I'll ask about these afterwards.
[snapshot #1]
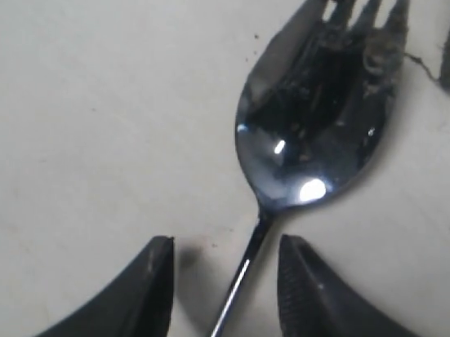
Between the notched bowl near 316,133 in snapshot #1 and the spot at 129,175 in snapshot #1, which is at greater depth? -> the spot at 129,175 in snapshot #1
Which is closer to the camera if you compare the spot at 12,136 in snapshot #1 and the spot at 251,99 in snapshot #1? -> the spot at 251,99 in snapshot #1
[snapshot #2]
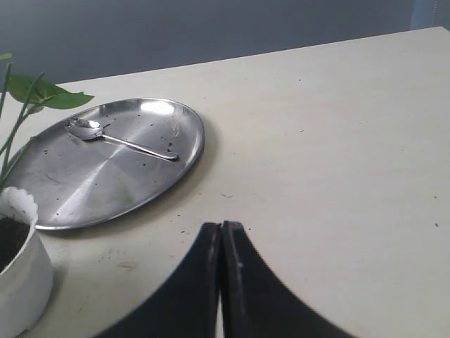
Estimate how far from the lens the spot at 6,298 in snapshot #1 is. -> 14.4 centimeters
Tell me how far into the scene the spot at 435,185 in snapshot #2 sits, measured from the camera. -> 33.6 centimeters
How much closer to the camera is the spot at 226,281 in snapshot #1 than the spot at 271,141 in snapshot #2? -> 30.3 centimeters
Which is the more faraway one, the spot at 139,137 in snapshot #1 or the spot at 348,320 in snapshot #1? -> the spot at 139,137 in snapshot #1
